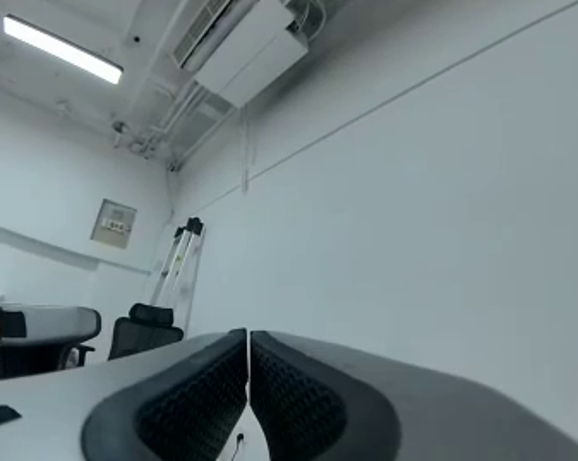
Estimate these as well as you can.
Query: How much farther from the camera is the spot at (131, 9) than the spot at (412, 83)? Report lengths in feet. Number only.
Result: 1.2
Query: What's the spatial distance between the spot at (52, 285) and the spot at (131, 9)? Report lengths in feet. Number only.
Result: 9.8
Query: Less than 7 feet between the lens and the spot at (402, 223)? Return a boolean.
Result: True
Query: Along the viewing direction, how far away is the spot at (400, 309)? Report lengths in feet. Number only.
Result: 3.3
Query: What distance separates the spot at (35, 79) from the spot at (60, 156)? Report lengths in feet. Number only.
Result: 3.4
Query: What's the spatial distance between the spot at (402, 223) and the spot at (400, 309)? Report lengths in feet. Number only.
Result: 1.1
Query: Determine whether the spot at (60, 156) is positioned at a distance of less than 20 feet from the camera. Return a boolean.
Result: True
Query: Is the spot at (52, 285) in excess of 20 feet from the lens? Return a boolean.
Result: False
